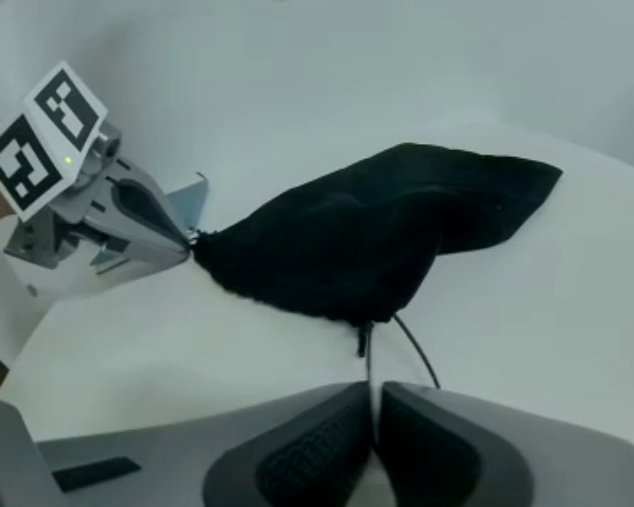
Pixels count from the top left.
Assess if point [523, 296] is at a larger distance from the camera than point [370, 11]. Answer yes or no. no
Estimate the distance that separates point [493, 379] and point [546, 152]. A rough figure will do. Tell me briefly. About 38 cm apart.
What depth does the camera see point [159, 152] at? A rough figure will do. Tell me briefly. 48 cm from the camera.
